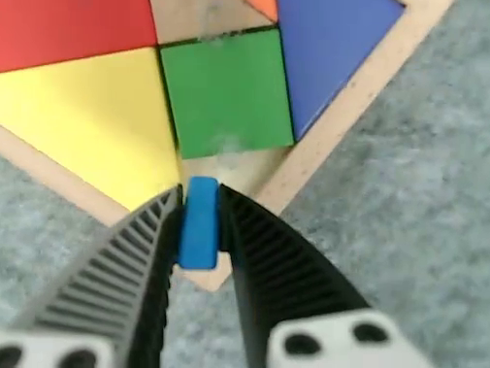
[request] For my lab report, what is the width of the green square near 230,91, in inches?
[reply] 1.4 in.
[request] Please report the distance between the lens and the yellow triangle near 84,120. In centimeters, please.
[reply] 13.9 cm.
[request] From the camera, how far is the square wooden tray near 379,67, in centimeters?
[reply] 13.0 cm.
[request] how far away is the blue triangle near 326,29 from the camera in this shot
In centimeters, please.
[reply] 12.7 cm.
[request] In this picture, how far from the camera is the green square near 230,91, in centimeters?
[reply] 13.3 cm.
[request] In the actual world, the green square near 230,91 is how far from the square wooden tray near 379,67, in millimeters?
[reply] 45 mm.
